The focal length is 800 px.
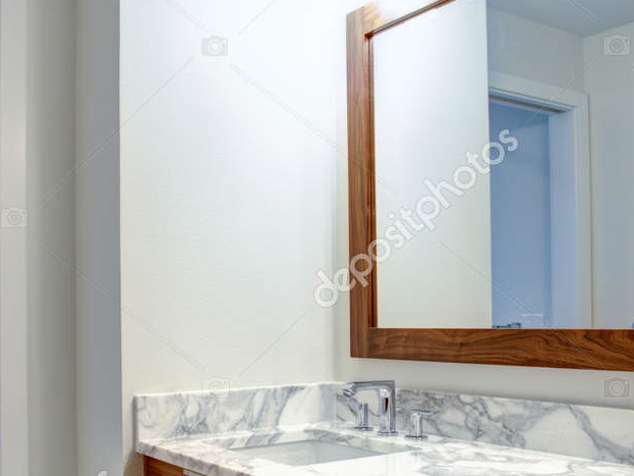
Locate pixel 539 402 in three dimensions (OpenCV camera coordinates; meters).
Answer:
(0.49, 0.36, 1.71)

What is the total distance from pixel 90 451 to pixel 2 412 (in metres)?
0.24

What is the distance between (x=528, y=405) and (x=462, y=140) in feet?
2.19

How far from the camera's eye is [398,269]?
2.12 metres

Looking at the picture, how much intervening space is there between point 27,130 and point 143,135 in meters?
0.38

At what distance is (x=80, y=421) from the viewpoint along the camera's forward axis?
2118 millimetres

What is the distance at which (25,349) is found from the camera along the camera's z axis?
2.09 metres

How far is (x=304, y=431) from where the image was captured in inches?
81.0

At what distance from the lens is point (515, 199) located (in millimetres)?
1846

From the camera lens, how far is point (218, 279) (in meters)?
2.09

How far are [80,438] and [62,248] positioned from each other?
515 mm

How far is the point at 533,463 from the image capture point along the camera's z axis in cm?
157

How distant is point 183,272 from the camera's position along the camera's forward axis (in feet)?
6.66

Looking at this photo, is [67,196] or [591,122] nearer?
[591,122]

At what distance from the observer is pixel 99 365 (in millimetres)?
2016

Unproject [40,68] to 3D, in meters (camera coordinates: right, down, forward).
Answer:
(-0.73, -0.43, 2.23)

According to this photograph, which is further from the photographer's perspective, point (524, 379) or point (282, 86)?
point (282, 86)

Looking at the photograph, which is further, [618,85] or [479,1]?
[479,1]

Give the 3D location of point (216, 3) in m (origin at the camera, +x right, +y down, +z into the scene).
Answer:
(-0.26, -0.59, 2.18)

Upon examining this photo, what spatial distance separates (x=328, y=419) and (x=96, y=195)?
0.86m

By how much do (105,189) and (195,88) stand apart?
0.35 metres
